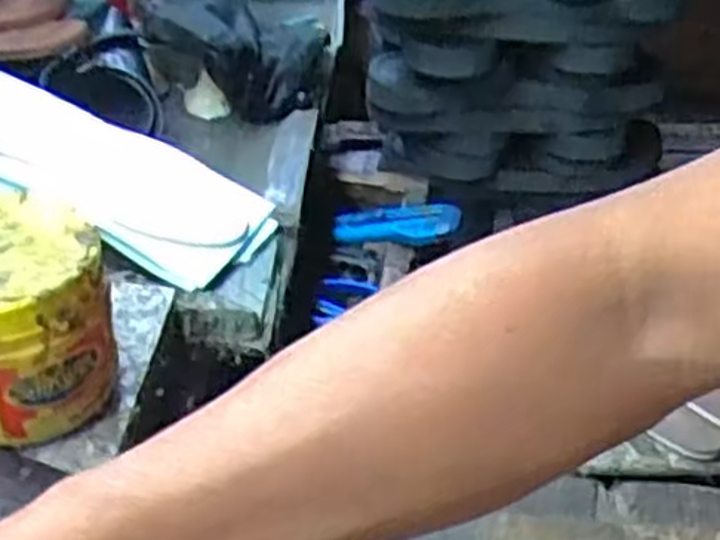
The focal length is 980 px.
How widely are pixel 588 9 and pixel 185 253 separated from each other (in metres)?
0.35

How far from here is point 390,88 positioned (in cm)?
77.9

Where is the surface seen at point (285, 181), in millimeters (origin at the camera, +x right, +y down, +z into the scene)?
(-55, -66, 727)

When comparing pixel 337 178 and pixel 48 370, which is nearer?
pixel 48 370

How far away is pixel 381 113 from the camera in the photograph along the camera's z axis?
809 millimetres

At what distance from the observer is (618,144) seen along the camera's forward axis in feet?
2.66

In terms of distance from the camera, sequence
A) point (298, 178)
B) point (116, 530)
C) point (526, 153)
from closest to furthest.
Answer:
point (116, 530) < point (298, 178) < point (526, 153)

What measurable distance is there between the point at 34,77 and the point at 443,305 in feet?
1.60

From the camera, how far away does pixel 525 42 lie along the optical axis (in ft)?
2.48

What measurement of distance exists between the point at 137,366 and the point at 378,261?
273 mm

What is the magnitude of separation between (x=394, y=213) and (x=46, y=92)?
27.4 centimetres

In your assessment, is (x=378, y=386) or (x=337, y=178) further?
(x=337, y=178)

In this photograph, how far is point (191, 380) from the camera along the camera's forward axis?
60.5 centimetres

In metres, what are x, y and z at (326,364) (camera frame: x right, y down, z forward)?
(-0.011, 0.032, 0.326)

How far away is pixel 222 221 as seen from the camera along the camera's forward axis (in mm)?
641

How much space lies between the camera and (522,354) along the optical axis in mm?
319

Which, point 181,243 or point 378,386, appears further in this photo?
point 181,243

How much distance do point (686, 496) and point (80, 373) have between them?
35.8cm

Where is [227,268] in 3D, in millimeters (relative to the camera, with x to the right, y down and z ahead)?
(-83, -1, 622)

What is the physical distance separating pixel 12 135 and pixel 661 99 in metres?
0.51

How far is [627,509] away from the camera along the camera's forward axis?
22.66 inches

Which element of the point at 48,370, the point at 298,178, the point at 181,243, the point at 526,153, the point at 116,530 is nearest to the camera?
the point at 116,530

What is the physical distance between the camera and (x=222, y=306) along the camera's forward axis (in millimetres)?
593
